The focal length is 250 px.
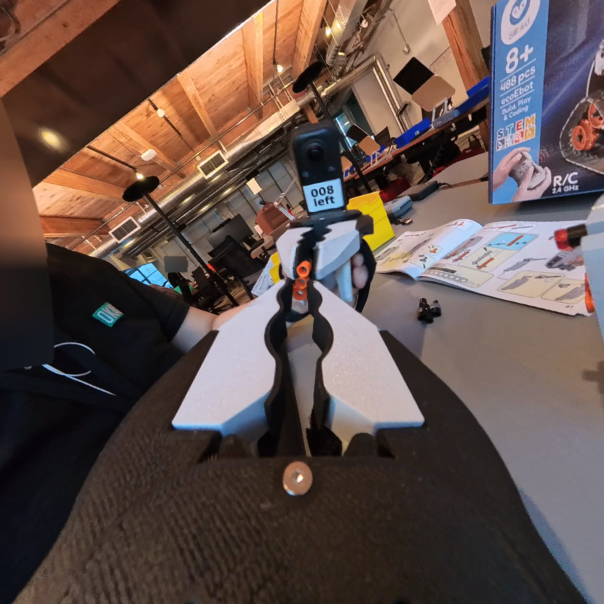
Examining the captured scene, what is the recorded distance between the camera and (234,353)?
0.085 meters

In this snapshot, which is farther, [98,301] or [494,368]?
[98,301]

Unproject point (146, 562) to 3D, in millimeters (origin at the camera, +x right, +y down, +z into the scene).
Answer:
(-25, 41, 40)

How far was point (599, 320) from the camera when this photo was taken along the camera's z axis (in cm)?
8.4

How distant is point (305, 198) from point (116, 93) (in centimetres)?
372.3

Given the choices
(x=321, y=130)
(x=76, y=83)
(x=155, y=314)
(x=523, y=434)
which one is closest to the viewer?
(x=523, y=434)

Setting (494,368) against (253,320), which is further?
(494,368)

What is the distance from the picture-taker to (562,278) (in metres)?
0.213

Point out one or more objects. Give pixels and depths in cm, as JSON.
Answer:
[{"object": "blue product box", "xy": [536, 98], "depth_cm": 27.2}, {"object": "open instruction booklet", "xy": [483, 258], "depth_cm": 29.2}]

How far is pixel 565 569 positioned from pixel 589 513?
0.026 metres

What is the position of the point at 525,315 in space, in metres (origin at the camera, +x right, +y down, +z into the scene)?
(0.183, 0.011, 0.208)

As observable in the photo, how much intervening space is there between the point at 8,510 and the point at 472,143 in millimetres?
3927

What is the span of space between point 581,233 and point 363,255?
15.8cm

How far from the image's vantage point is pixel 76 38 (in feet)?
7.323

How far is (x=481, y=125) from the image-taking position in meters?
2.856

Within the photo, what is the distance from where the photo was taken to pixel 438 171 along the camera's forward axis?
2.724 metres

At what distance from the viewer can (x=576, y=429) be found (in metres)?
0.135

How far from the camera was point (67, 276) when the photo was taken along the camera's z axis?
320 mm
